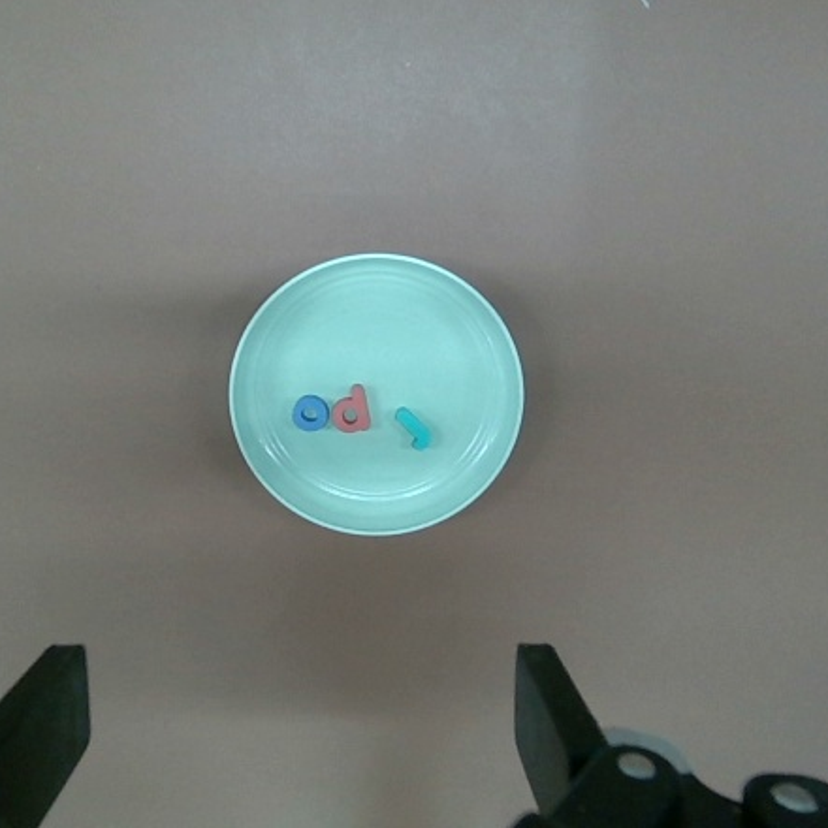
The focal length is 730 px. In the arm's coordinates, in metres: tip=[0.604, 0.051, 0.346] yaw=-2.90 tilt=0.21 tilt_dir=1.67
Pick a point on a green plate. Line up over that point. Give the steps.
Green plate: at (388, 324)
Going straight down, the gripper lands at: (349, 323)
Offset right in the image: about 0.028 m
Offset up in the image: about -0.001 m
Image right, in the arm's axes = (cos(yaw), sin(yaw)) = (cos(-2.90), sin(-2.90)) = (-0.971, -0.239)
Image up, in the arm's axes = (-sin(yaw), cos(yaw)) = (0.239, -0.971)
Move = offset right * image right + offset up * image up = 0.028 * (-0.971, -0.239) + (-0.001) * (0.239, -0.971) = (-0.027, -0.006) m
Target = tip + move = (0.604, 0.051) + (-0.027, -0.006) = (0.577, 0.045) m
Distance to move = sqrt((-0.027)^2 + (-0.006)^2) = 0.028 m
Lined up before moving (within 0.02 m)? 0.028 >= 0.02, so no
